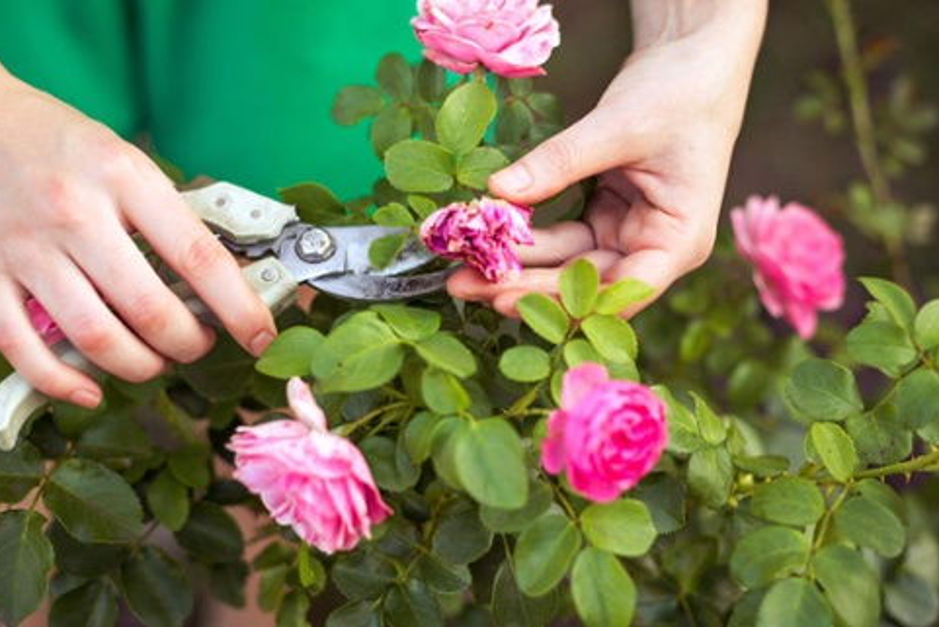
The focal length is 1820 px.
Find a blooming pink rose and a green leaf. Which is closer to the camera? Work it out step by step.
Blooming pink rose: pixel (309, 475), depth ≈ 68.5 cm
Green leaf: pixel (94, 502), depth ≈ 79.9 cm
Comparison: 68.5 < 79.9
Answer: blooming pink rose
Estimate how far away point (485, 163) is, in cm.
78.1
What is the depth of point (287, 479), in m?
0.692
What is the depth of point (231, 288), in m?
0.744
